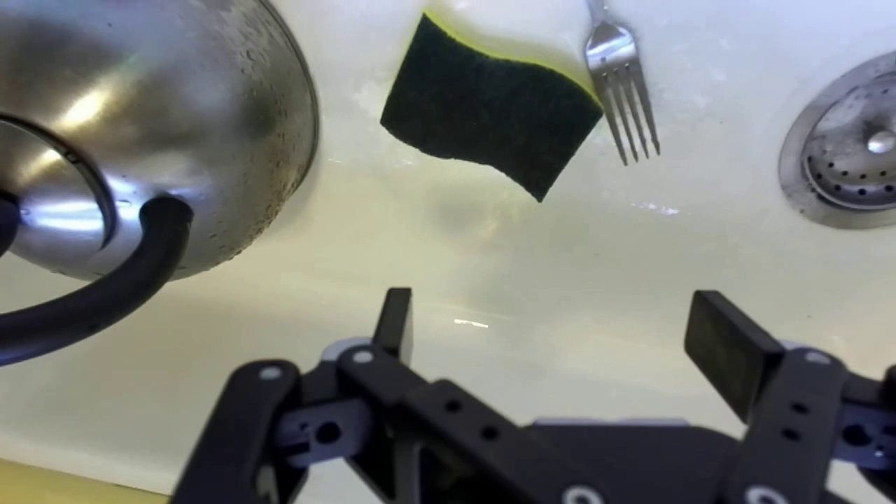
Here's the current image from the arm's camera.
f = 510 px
Going sideways from the left border of the picture to the sponge, would the path cross the drain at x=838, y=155's horizontal position?
1) no
2) yes
-> 1
If the kettle and the drain were packed in a box in reverse order from how the photo shows them, which side would the kettle be on, left or right?
1) right
2) left
-> 1
Measuring each object's horizontal distance from the right edge of the image, which is closer, the sponge or the kettle?
1) the sponge
2) the kettle
-> 1
